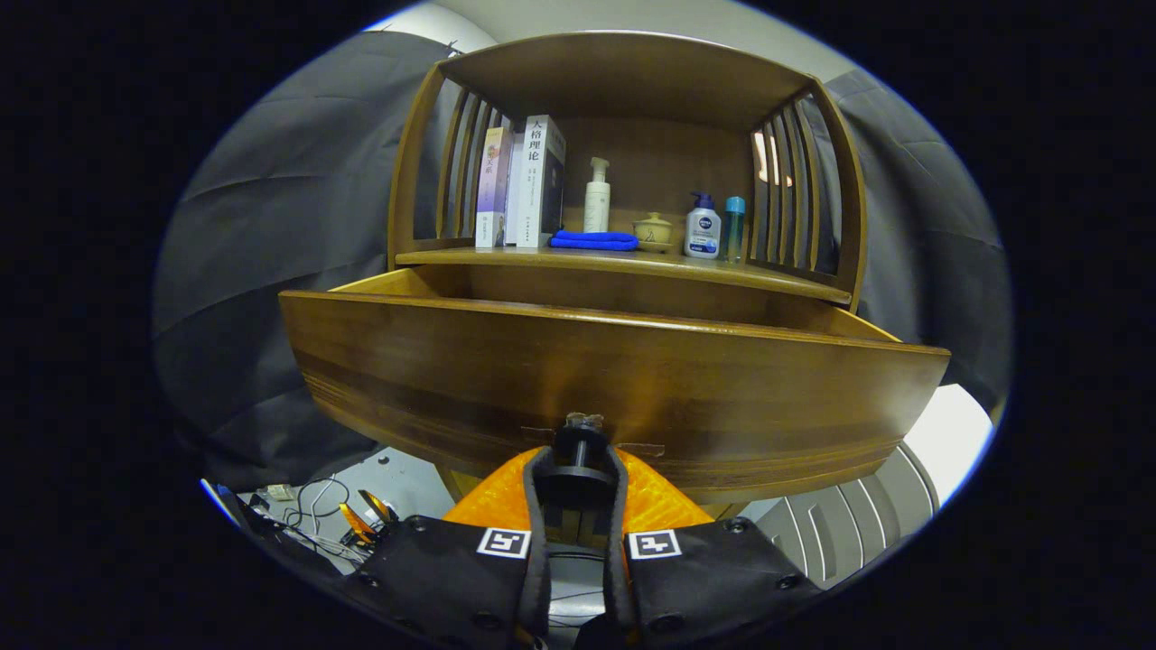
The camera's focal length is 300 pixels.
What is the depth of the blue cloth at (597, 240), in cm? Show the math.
Physical size ~ 13.7 cm
Opposite edges: (550, 239), (638, 242)
Size in the image = sqrt((638 - 550)**2 + (242 - 239)**2) = 88 px
Distance from the camera = focal length * physical size / size in the image = 300 * 13.7 / 88 = 46.7 cm
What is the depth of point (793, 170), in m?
0.305
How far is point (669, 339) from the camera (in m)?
0.129
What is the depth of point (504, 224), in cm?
43.8
